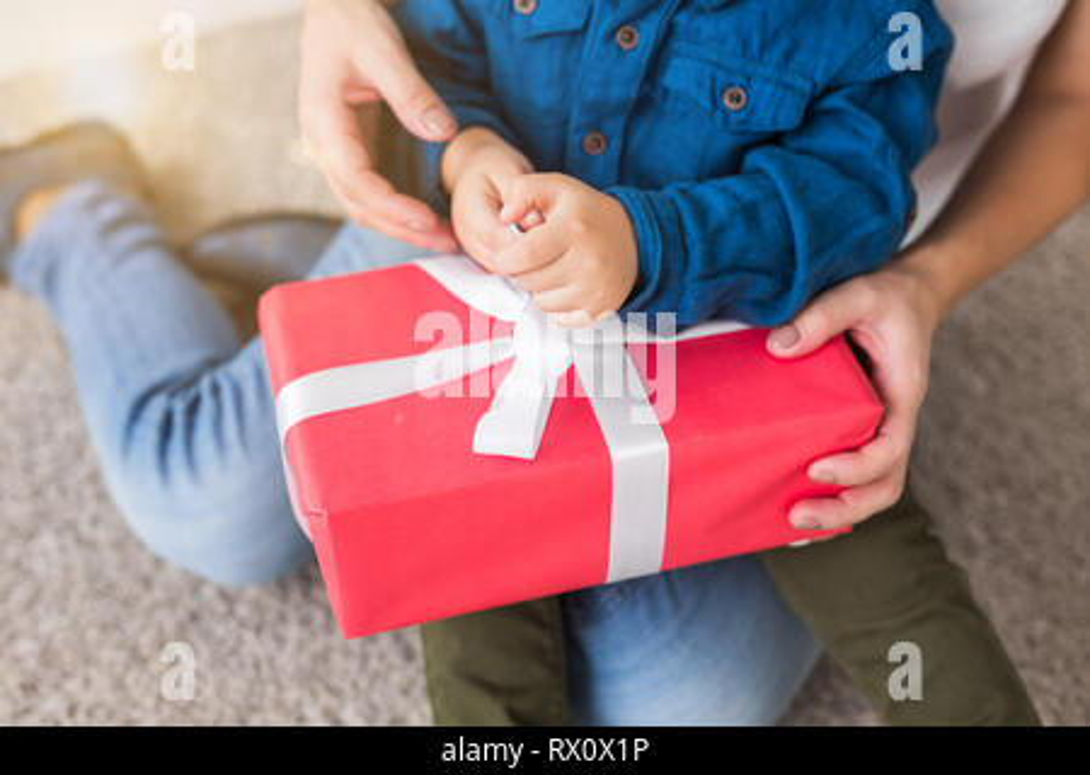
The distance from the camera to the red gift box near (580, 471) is 30 inches.
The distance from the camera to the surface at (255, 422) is 41 inches.
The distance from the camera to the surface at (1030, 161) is 39 inches.
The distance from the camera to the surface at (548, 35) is 34 inches.
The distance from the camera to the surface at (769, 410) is 31 inches.
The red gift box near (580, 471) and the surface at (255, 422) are 14 inches apart.
